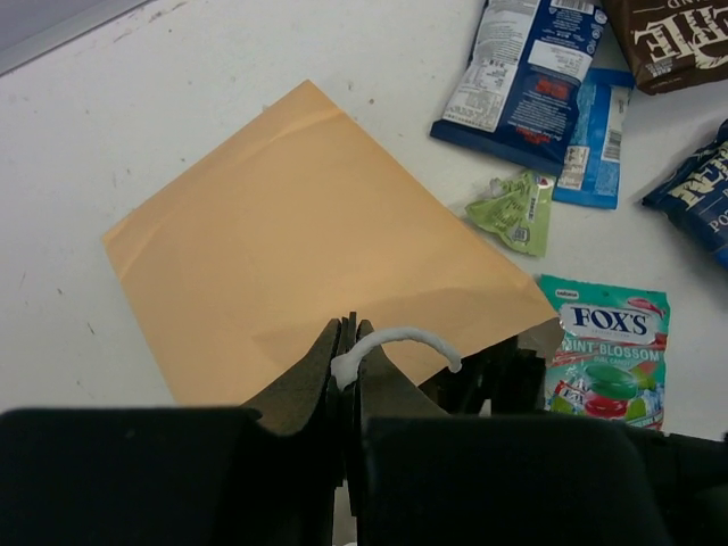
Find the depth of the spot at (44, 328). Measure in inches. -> The spot at (44, 328) sits 16.9 inches from the camera.
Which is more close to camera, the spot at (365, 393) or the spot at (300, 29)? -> Of the spot at (365, 393) and the spot at (300, 29), the lower depth value goes to the spot at (365, 393).
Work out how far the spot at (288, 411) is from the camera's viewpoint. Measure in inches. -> Along the camera's viewing axis, the spot at (288, 411) is 3.1 inches out.
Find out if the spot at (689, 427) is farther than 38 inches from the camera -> no
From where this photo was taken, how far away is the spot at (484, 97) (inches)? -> The z-distance from the camera to the spot at (484, 97) is 16.9 inches.
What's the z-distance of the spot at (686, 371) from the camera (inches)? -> Measured from the camera, the spot at (686, 371) is 17.8 inches away.
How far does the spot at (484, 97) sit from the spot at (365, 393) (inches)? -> The spot at (365, 393) and the spot at (484, 97) are 16.1 inches apart.
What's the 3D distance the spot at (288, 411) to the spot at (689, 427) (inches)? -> The 3D distance between the spot at (288, 411) and the spot at (689, 427) comes to 20.4 inches.
